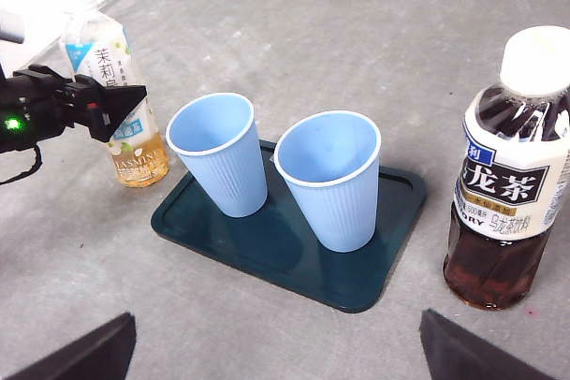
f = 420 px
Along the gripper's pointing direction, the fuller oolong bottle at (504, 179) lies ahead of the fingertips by 4 inches.
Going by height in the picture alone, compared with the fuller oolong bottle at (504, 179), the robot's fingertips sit lower.
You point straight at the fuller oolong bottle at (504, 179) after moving 5 inches to the right and 1 inch up.
